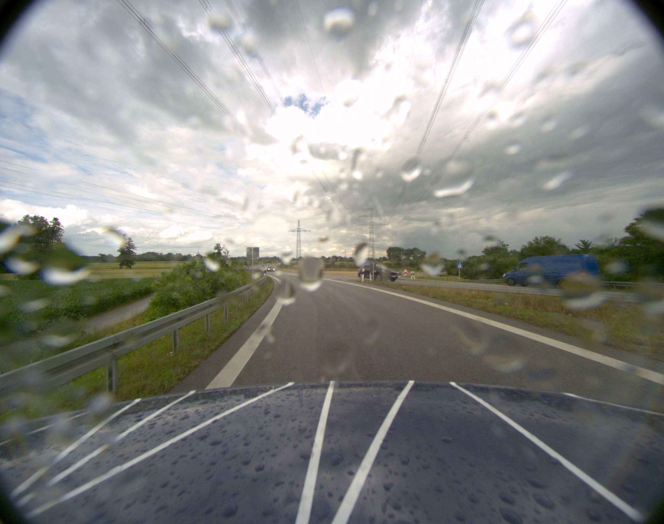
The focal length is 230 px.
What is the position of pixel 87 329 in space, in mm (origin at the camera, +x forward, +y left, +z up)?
(13518, 14261, -3791)

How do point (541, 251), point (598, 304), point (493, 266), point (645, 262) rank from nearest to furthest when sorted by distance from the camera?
1. point (598, 304)
2. point (645, 262)
3. point (493, 266)
4. point (541, 251)

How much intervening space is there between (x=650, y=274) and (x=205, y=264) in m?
40.3

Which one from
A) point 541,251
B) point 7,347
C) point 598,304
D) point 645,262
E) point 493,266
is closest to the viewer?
point 598,304

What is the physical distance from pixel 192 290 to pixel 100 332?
14.1 meters

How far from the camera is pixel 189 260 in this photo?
12515 millimetres

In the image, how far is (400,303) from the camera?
8690 mm

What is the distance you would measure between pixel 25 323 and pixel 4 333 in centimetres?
115

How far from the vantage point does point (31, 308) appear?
20952 mm

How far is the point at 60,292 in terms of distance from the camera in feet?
102

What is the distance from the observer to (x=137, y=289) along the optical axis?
34127 millimetres

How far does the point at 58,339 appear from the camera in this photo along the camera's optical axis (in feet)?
40.9

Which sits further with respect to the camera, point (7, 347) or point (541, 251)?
point (541, 251)

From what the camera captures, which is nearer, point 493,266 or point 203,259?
point 203,259

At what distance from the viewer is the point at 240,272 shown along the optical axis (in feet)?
93.6

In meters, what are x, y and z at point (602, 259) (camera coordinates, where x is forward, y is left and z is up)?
(15.72, -18.14, 0.38)

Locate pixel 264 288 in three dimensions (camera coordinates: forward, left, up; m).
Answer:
(15.47, 4.55, -1.57)

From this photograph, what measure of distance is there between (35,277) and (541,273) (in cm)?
9513

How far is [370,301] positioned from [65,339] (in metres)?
17.1

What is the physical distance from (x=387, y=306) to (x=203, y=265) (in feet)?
31.7

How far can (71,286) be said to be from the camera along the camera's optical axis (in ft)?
129

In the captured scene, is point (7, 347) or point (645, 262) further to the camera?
point (645, 262)

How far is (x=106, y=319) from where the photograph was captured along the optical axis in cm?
2244
